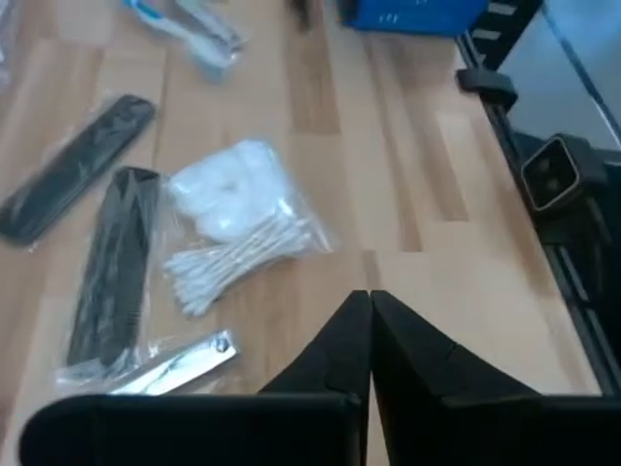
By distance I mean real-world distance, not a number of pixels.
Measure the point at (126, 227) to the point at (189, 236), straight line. around 3.6cm
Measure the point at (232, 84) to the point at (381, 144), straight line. around 12.4cm
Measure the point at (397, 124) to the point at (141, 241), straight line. around 21.5cm
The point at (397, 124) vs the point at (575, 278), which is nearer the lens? the point at (575, 278)
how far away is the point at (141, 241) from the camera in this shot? around 24.7cm
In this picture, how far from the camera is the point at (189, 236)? around 25.4cm
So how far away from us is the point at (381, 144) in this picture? around 32.6cm
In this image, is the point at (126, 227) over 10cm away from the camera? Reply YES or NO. YES
